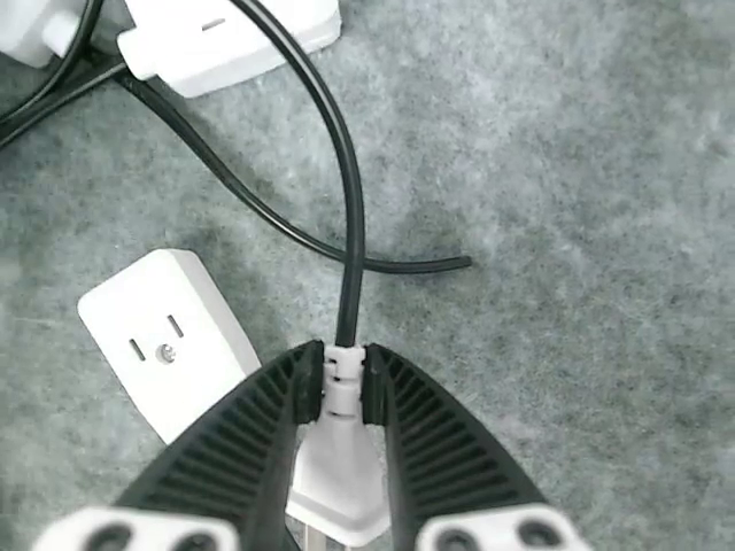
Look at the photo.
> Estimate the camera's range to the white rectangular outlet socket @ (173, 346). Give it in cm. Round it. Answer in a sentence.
The white rectangular outlet socket @ (173, 346) lies at roughly 13 centimetres from the camera.
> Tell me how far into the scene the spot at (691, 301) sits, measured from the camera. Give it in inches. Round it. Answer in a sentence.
In camera coordinates, the spot at (691, 301) has a depth of 6 inches.
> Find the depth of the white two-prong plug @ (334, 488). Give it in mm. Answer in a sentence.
Relative to the camera, the white two-prong plug @ (334, 488) sits at a depth of 132 millimetres.
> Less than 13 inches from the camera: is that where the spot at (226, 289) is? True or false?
True
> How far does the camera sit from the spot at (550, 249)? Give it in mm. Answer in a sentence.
From the viewpoint of this photo, the spot at (550, 249) is 154 millimetres away.
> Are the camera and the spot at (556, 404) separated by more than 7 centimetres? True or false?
True
